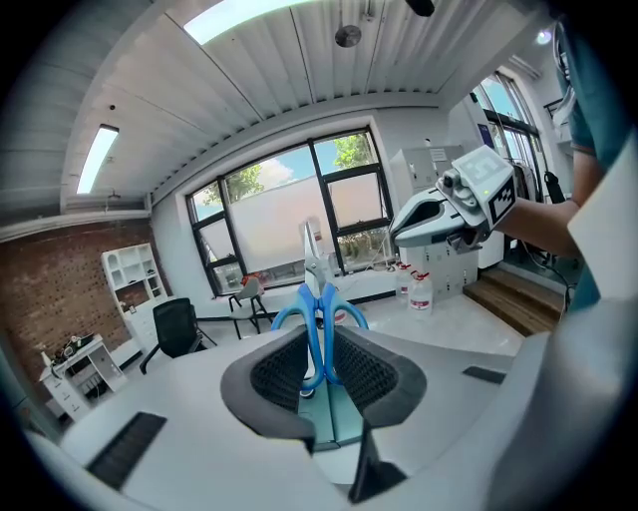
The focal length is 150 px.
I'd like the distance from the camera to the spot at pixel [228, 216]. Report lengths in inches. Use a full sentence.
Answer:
In camera coordinates, the spot at pixel [228, 216] has a depth of 101.6 in.
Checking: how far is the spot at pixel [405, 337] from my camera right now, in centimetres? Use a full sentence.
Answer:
In this image, the depth of the spot at pixel [405, 337] is roughly 140.6 cm.
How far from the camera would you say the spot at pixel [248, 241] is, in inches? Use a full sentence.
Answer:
Relative to the camera, the spot at pixel [248, 241] sits at a depth of 107.0 in.
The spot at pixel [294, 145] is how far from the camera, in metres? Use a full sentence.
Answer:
From where the picture was taken, the spot at pixel [294, 145] is about 2.268 m away.
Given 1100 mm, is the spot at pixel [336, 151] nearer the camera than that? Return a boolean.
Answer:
false
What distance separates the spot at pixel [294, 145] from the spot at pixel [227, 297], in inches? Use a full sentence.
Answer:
Between the spot at pixel [294, 145] and the spot at pixel [227, 297], the distance is 127.4 in.
